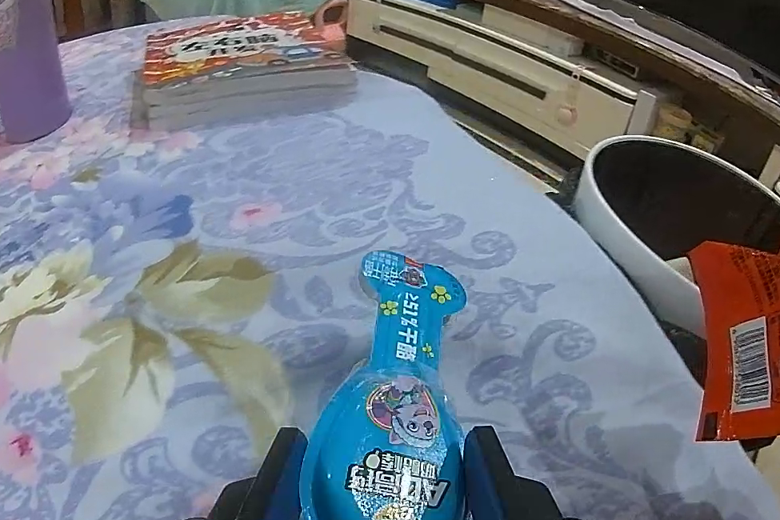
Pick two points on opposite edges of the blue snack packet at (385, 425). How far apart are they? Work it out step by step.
Actual span ~ 3.6 cm
Opposite edges: (313, 427), (459, 424)
Span in pixels = sqrt((459 - 313)**2 + (427 - 424)**2) = 146 px
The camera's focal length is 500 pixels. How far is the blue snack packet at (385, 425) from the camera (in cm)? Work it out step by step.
Depth = focal length * actual span / span in pixels = 500 * 3.6 / 146 = 12.3 cm
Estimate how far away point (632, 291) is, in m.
0.22
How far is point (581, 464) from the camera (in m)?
0.16
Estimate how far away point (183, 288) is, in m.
0.20
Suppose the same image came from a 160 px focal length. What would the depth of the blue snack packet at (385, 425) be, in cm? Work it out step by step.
Depth = focal length * actual span / span in pixels = 160 * 3.6 / 146 = 3.9 cm
